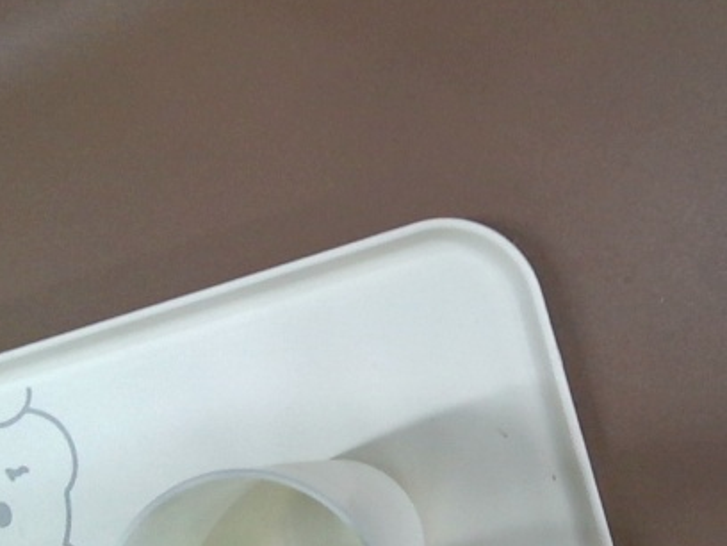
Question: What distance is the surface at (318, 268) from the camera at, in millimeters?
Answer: 247 millimeters

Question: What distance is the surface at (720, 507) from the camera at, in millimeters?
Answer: 208 millimeters

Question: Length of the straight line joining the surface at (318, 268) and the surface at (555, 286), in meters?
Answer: 0.083 meters

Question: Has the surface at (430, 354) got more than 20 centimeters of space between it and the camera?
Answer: yes

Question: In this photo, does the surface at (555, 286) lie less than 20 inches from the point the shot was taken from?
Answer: yes

